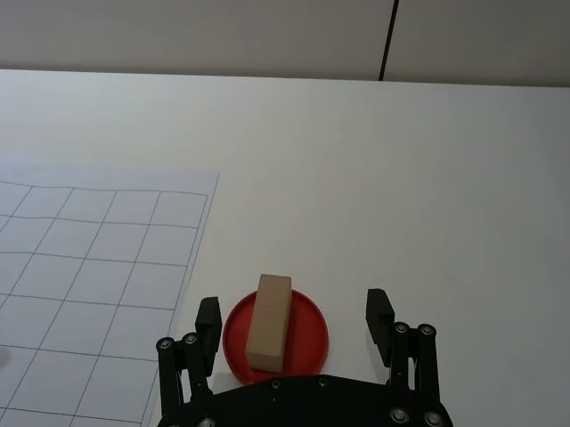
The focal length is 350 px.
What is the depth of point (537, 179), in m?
0.310
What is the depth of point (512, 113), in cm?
35.3
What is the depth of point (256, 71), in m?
0.400
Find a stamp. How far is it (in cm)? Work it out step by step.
Position in the image: (269, 321)
Edges: (262, 370), (275, 275)
Apparent size = sqrt((275 - 262)**2 + (370 - 275)**2) = 96 px
Actual size ~ 5.4 cm
Distance from the camera = focal length * actual size / apparent size = 350 * 5.4 / 96 = 19.7 cm
